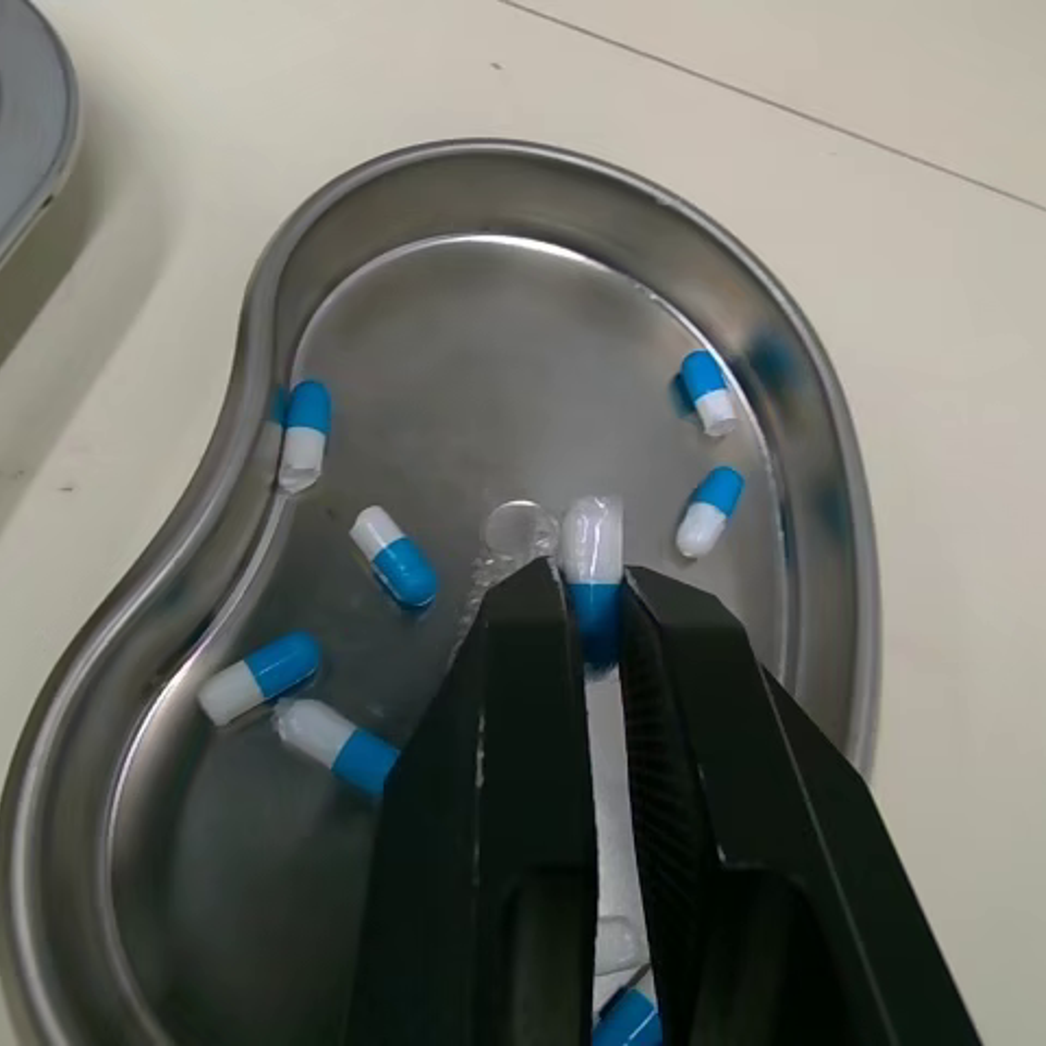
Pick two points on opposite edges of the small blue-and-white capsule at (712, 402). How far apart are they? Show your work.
Physical span ≈ 1.9 cm
Edge pixels: (691, 353), (726, 432)
Span in the image = √((726 - 691)² + (432 - 353)²) = 86 px
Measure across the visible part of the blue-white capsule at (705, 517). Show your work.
Physical span ≈ 1.9 cm
Edge pixels: (687, 554), (729, 470)
Span in the image = √((729 - 687)² + (554 - 470)²) = 94 px
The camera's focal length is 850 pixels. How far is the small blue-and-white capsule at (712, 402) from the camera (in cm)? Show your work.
Distance = focal length · physical span / span in the image = 850 · 1.9 / 86 = 18.8 cm
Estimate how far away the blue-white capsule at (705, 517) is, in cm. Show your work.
Distance = focal length · physical span / span in the image = 850 · 1.9 / 94 = 17.2 cm
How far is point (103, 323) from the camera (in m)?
0.162
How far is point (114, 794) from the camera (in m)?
0.122
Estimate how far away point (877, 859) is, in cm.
6.1
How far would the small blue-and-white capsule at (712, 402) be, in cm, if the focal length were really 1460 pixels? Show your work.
Distance = focal length · physical span / span in the image = 1460 · 1.9 / 86 = 32.3 cm
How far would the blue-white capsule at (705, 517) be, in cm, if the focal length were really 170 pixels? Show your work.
Distance = focal length · physical span / span in the image = 170 · 1.9 / 94 = 3.4 cm
